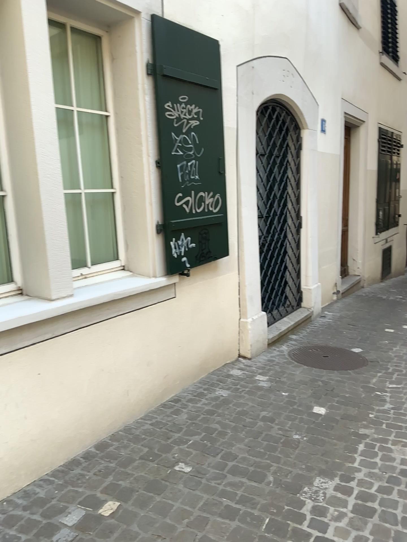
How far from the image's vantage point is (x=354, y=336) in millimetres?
4879

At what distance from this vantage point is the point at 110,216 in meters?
3.17

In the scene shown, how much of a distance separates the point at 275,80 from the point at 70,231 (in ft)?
8.62

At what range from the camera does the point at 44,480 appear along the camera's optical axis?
7.67ft

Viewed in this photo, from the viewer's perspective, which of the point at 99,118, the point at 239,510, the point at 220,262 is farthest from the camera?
the point at 220,262

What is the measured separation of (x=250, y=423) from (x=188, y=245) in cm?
129

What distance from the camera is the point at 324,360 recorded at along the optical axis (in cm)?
416

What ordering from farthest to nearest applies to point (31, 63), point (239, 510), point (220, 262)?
point (220, 262), point (31, 63), point (239, 510)

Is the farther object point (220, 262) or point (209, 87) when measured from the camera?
point (220, 262)

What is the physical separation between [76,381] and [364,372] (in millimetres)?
2461

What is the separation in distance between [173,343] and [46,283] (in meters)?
1.21

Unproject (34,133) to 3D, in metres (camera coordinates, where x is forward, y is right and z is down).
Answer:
(2.28, -0.86, -0.69)

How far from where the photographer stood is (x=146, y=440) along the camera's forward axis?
106 inches

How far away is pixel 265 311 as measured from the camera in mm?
4727

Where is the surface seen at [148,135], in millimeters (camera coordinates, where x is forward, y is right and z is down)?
(2943, -364, -872)

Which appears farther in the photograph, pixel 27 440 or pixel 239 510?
pixel 27 440

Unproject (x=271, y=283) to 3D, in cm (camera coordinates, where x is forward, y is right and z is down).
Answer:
(476, 70, 15)

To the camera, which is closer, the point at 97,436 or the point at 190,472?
the point at 190,472

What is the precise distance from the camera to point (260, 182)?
4.28 meters

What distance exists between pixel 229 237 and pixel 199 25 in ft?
5.43

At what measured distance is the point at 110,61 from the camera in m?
2.97

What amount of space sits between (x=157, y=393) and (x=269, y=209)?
7.24 feet

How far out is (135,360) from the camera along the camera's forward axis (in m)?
3.01
